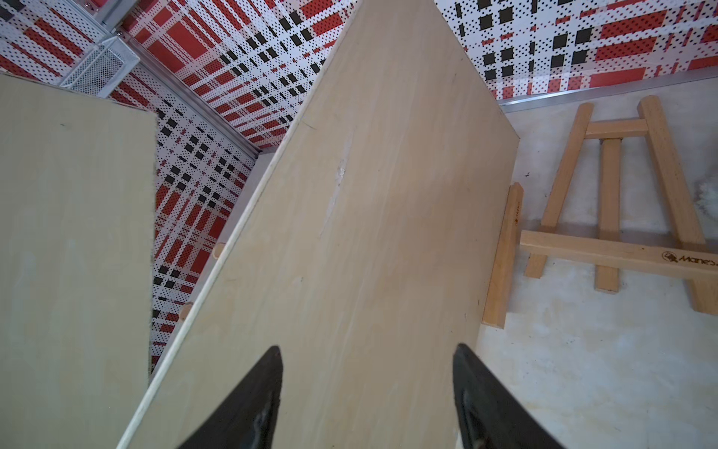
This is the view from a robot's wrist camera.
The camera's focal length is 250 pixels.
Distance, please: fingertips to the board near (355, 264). The board near (355, 264) is 11.7 centimeters away.
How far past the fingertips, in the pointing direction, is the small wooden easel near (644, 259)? 16.8 centimeters in the pointing direction.
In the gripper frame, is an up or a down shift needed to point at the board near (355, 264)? It's down in the gripper's frame.
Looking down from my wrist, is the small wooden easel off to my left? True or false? False.
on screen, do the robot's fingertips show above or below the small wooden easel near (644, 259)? In the image, the robot's fingertips are below the small wooden easel near (644, 259).
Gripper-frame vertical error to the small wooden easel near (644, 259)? It's 7.0 centimeters down in the gripper's frame.
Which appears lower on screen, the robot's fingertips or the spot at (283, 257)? The robot's fingertips are lower in the frame.
